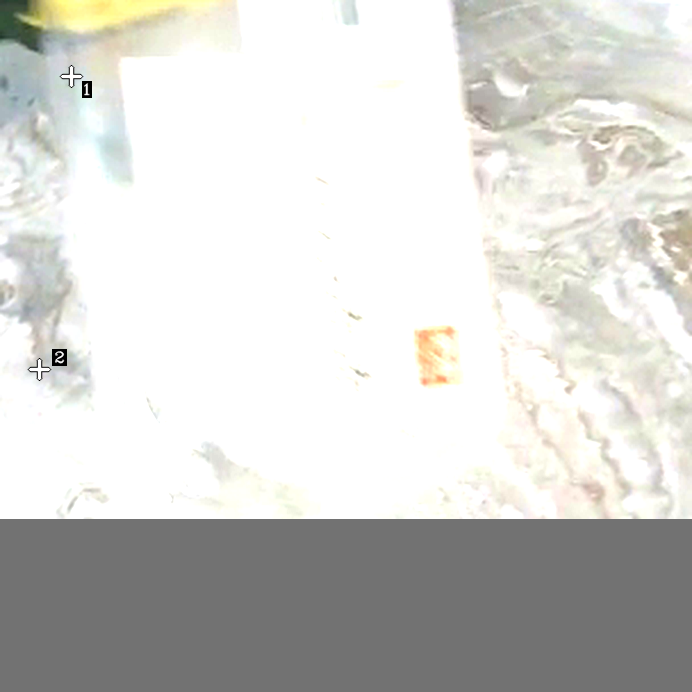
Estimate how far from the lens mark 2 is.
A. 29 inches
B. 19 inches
B
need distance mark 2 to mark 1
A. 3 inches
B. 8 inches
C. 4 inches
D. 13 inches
D
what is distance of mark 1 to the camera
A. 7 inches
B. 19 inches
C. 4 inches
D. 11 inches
A
